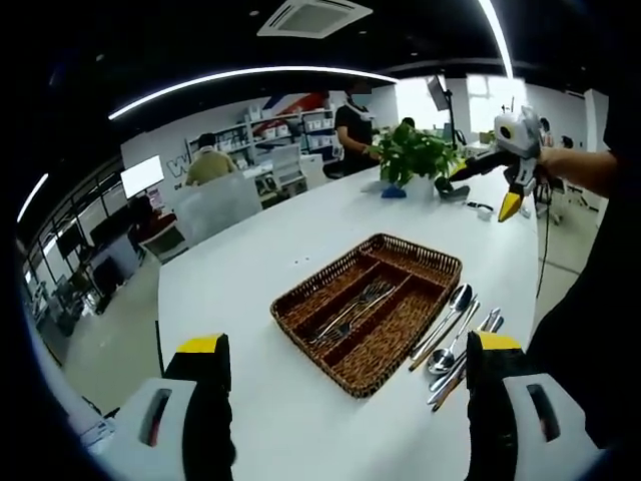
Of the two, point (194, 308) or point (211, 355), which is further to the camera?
point (194, 308)

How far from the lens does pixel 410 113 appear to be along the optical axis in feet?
14.965

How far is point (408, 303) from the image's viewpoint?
402 mm

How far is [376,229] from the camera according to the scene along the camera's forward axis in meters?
0.690

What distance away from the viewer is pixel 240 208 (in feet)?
3.431

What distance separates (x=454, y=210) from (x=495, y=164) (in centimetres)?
49.0

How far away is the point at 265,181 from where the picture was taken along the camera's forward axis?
271.7 centimetres

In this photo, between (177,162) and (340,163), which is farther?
(177,162)

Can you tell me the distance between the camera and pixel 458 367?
10.39 inches

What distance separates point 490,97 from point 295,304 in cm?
542.6

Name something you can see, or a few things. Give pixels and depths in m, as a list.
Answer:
- wicker tray (300, 323): 0.355 m
- potted plant (416, 160): 0.718 m
- white table (250, 291): 0.518 m

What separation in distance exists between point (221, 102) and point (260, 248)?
4.490 meters

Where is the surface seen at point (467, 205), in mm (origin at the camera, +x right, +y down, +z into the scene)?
(526, -165, 750)

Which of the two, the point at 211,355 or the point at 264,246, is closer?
the point at 211,355

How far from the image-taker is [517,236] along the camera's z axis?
20.26 inches

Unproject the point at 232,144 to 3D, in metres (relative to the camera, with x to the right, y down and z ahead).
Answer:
(-2.265, -2.146, 3.711)

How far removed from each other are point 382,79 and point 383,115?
1.133m

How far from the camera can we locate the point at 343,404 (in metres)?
0.255
